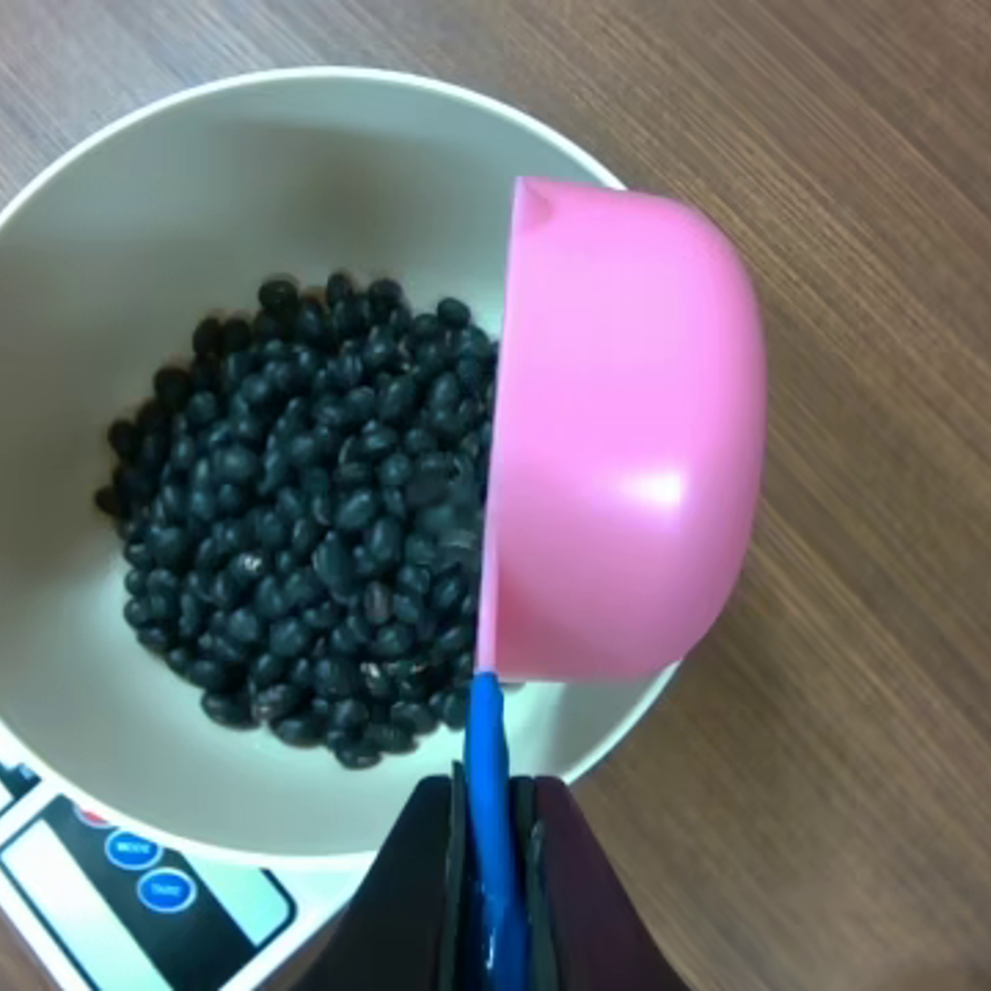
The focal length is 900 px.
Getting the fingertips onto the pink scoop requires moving 14 millimetres to the right, 38 millimetres up and 19 millimetres forward.
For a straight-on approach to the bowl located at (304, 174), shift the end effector 48 millimetres to the left and 52 millimetres up.
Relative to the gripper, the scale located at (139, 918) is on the left.
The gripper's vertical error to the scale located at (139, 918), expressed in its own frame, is 129 millimetres down.
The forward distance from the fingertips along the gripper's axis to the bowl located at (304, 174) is 160 millimetres.
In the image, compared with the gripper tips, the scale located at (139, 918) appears lower.
